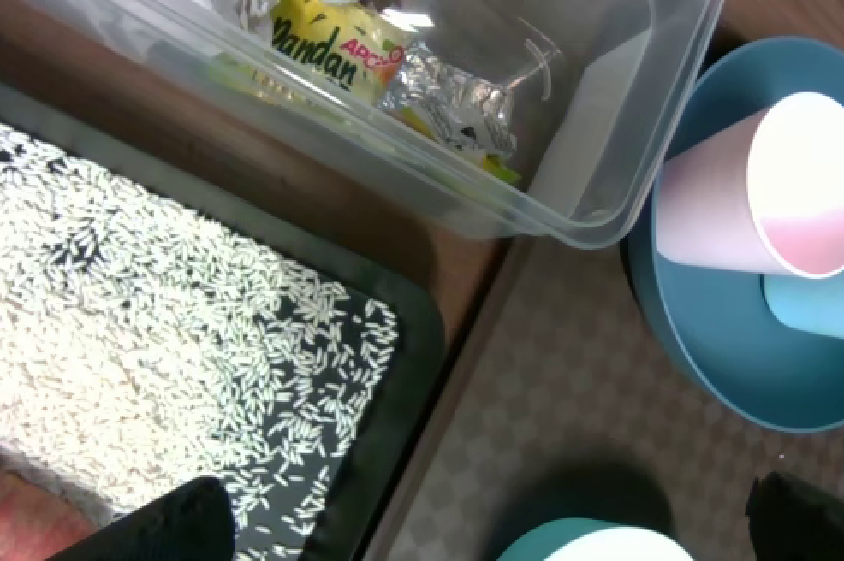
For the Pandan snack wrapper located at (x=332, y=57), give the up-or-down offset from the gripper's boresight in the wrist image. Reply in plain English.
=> In the end effector frame, the vertical misalignment between the approach axis and the Pandan snack wrapper located at (x=332, y=57) is 65 mm up.
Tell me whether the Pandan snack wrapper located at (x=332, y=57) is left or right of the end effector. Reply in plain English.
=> To line up with the Pandan snack wrapper located at (x=332, y=57), the gripper must shift left.
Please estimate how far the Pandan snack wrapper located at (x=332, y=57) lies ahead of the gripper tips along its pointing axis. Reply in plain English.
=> The forward distance from the fingertips along the gripper's axis to the Pandan snack wrapper located at (x=332, y=57) is 185 mm.
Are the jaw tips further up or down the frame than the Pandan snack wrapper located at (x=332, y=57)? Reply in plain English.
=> In the frame, the jaw tips appear further down.
